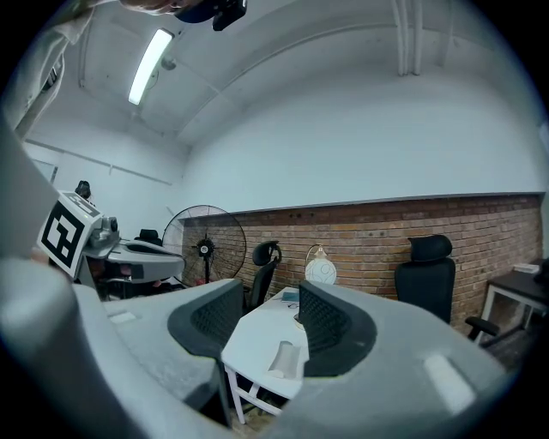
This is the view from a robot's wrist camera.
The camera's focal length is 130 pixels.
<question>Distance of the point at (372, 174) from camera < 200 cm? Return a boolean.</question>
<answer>True</answer>
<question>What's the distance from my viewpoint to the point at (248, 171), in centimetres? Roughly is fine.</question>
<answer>About 134 cm.</answer>
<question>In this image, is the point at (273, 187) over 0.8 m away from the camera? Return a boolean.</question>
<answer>True</answer>
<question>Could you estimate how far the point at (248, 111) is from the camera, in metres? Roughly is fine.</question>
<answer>About 1.57 m.</answer>
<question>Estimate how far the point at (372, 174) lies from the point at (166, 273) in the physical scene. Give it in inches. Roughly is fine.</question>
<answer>About 42 in.</answer>
